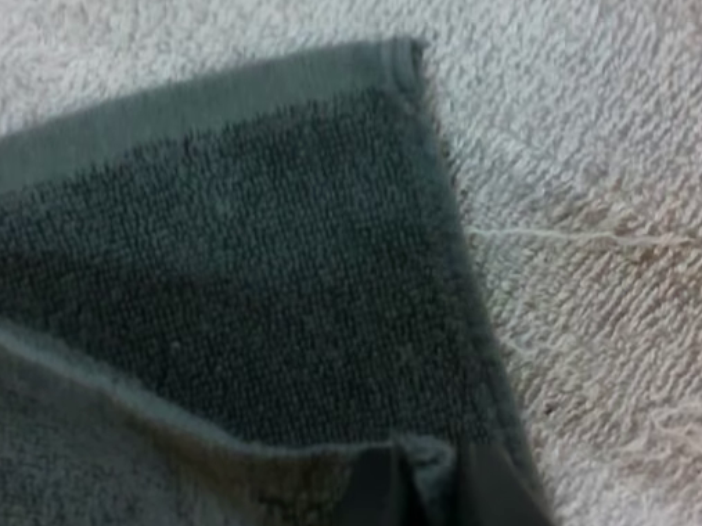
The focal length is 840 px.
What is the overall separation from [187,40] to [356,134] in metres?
0.065

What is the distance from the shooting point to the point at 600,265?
18.7 cm

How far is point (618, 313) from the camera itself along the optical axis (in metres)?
0.188

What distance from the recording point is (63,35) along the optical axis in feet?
0.654

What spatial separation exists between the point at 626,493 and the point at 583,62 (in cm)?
9.9

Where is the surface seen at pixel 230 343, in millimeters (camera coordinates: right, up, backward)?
(-22, -15, -158)

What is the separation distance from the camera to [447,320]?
15.1 centimetres

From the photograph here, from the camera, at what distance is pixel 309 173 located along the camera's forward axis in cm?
15.2

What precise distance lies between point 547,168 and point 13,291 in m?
0.111

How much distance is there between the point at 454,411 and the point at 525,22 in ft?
0.280

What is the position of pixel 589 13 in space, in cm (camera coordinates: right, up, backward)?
(5.0, 5.3, -17.7)

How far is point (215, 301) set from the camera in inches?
6.20

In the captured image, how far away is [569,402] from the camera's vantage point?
193 mm

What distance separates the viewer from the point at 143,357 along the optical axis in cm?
16.1

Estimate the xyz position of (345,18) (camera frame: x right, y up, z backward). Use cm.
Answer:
(-0.1, 5.3, -18.6)

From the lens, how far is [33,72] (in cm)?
20.2

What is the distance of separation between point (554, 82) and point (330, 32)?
0.050 meters

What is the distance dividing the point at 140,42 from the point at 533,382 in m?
0.119
